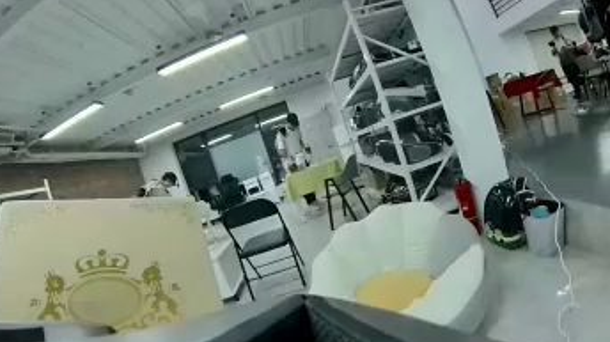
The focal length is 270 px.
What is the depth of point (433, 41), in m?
1.796
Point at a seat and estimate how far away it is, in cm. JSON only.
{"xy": [261, 209], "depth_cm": 203.6}
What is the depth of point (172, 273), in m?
0.173
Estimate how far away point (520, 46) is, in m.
6.896
